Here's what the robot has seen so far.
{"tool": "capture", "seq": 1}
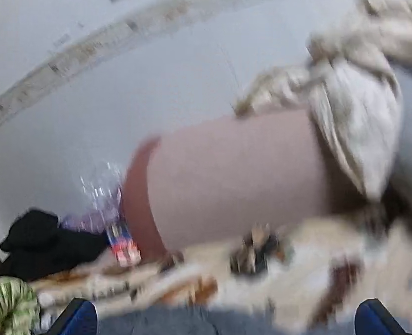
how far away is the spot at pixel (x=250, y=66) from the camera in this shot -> Maybe 32.0 inches.
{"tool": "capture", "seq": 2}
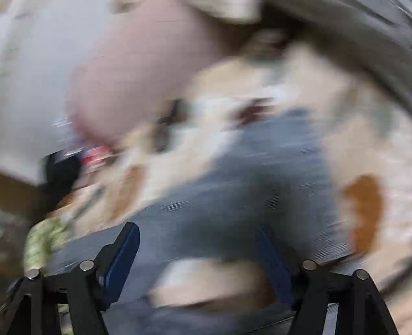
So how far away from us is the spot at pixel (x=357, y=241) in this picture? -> 5.1 inches.
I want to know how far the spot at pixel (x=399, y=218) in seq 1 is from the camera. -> Maybe 18.6 inches.
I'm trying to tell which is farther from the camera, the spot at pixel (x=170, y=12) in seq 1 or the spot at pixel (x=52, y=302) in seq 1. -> The spot at pixel (x=170, y=12) in seq 1 is further away.
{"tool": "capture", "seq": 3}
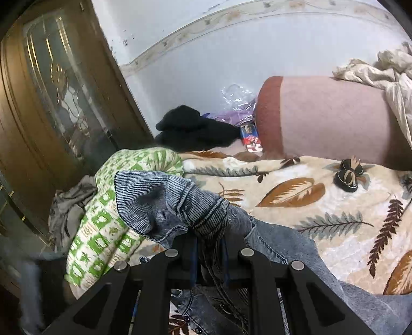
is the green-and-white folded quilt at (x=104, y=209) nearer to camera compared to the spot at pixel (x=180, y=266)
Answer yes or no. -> No.
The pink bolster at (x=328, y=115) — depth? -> The pink bolster at (x=328, y=115) sits about 14.7 inches away.
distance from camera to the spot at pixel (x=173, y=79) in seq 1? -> Estimated at 33.4 inches.
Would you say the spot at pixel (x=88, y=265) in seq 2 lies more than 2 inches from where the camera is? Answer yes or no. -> Yes.
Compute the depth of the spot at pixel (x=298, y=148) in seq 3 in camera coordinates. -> 17.9 inches, roughly.
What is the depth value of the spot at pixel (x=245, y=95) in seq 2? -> Depth: 10.5 inches.
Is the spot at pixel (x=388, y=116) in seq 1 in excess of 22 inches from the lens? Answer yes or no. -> No.
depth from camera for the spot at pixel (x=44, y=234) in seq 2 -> 17.3 inches or so.
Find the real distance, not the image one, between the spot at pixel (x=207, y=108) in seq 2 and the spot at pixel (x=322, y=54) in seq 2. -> Close to 7.7 inches.
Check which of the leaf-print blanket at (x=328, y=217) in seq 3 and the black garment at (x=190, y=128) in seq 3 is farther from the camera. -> The black garment, it's more distant.
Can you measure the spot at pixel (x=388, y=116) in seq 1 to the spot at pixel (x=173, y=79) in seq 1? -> approx 23.4 inches
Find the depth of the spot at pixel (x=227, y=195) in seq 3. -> It's about 16.9 inches away.
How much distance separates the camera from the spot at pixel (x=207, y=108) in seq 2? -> Its depth is about 12.2 inches.
